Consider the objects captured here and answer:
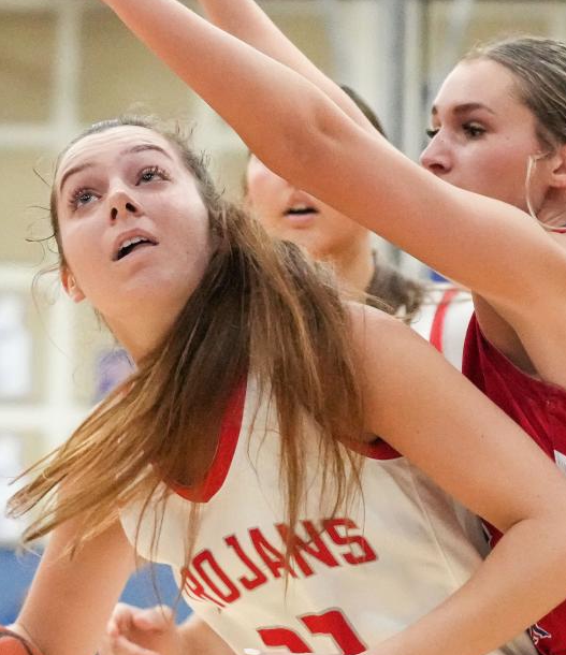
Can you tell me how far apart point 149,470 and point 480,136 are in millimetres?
716

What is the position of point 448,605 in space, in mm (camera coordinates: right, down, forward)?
(217, 365, 2093)

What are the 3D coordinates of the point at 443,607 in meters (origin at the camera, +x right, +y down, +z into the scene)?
(0.21, 0.37, 2.09)

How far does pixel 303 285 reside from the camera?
2.36 meters

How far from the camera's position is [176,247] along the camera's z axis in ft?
7.81

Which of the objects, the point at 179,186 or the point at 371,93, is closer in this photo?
the point at 179,186

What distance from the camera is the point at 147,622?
2.93 metres

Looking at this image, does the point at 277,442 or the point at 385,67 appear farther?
the point at 385,67

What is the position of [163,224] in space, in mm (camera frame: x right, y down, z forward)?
(-179, -154, 2388)

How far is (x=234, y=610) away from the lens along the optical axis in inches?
94.4

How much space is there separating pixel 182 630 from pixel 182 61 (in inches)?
55.2

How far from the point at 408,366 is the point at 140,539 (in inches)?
21.6

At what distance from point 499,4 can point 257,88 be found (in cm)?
1291

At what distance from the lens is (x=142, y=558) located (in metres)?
2.65

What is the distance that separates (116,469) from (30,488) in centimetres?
22

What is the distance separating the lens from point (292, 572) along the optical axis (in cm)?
230

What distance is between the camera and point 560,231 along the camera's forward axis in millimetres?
2259

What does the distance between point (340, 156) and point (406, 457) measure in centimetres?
47

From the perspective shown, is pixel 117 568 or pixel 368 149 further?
pixel 117 568

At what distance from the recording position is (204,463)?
2313mm

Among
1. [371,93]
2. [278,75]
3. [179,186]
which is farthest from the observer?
[371,93]

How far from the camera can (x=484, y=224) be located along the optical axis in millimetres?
2078

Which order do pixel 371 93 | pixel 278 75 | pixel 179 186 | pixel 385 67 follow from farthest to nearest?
pixel 371 93 > pixel 385 67 > pixel 179 186 > pixel 278 75
